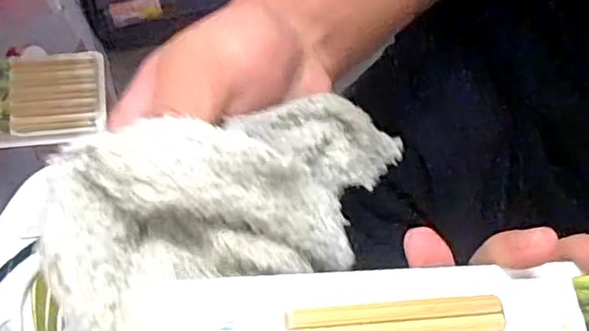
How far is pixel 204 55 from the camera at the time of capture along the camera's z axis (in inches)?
8.94

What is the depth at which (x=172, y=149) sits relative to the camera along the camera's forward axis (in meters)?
0.203

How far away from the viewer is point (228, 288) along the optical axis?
186mm

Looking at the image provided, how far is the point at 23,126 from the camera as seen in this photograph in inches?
26.18

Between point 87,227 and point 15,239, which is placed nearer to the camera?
point 87,227

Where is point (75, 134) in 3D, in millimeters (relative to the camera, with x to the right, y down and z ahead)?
(-247, -34, 676)

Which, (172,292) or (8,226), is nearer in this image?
(172,292)

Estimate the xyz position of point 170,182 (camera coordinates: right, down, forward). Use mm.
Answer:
(-41, 6, 196)

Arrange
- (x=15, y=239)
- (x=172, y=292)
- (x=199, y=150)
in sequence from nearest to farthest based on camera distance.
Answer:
(x=172, y=292) < (x=199, y=150) < (x=15, y=239)

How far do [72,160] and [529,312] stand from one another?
166 millimetres

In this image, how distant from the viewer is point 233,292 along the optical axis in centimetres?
18.6

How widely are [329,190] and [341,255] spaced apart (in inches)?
1.12

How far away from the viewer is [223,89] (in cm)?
22.7

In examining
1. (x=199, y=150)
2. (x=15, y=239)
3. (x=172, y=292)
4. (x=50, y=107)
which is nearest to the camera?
(x=172, y=292)

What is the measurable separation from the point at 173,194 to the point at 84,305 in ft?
0.146

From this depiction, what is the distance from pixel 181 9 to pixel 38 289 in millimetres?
622

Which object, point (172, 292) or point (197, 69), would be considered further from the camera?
point (197, 69)

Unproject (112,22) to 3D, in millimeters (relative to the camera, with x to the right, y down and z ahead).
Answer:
(-286, -222, 956)

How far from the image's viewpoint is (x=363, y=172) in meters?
0.270

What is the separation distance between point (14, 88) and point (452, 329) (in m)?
0.624

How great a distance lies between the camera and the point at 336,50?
0.974 feet

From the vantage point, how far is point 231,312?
0.184 metres

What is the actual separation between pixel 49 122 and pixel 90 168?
51.3 cm
